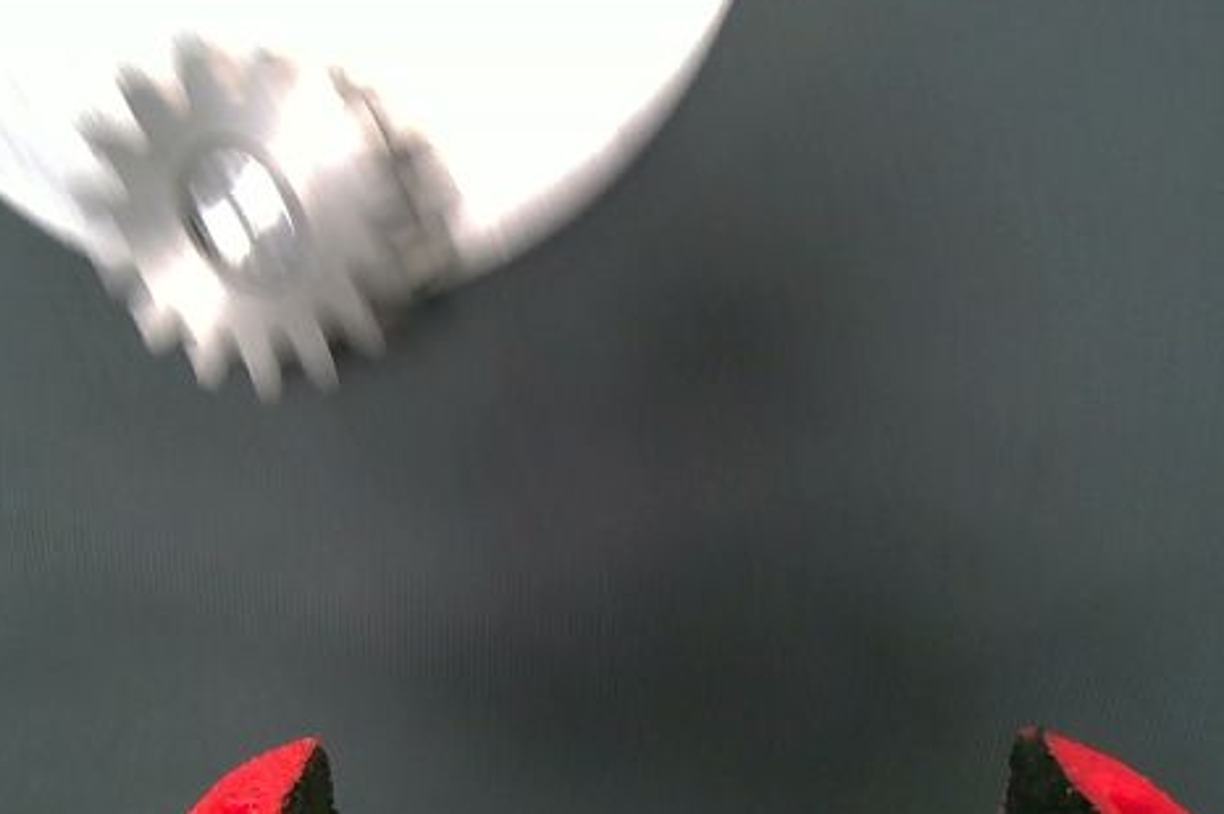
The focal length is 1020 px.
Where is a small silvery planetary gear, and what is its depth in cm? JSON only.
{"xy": [274, 214], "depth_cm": 14.4}
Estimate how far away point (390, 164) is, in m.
0.141
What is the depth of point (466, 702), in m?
0.185
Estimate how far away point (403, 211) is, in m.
0.141
